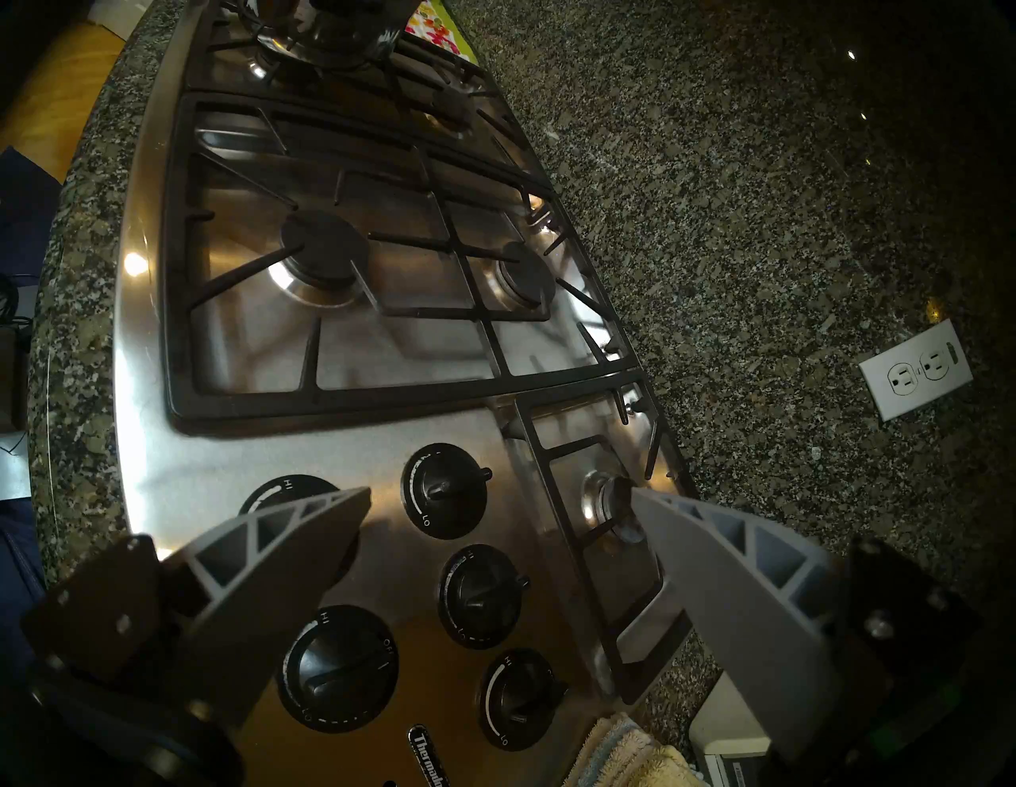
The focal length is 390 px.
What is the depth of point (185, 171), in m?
0.22
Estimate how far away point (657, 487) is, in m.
0.42
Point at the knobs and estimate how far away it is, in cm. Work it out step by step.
Location: (473, 594)
Edges: (467, 647), (492, 546)
Size in the image = √((492 − 467)² + (647 − 546)²) = 104 px
Real size ≈ 6.7 cm
Depth = focal length × real size / size in the image = 390 × 6.7 / 104 = 25.1 cm
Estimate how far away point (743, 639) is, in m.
0.06
